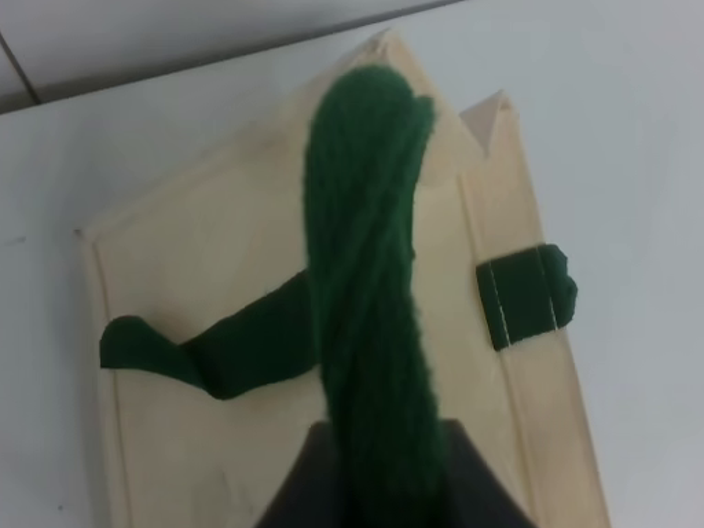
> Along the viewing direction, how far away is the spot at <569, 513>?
447 millimeters or so.
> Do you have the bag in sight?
yes
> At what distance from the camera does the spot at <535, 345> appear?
Depth: 459 millimeters.
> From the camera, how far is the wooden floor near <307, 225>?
There isn't a wooden floor in this view.
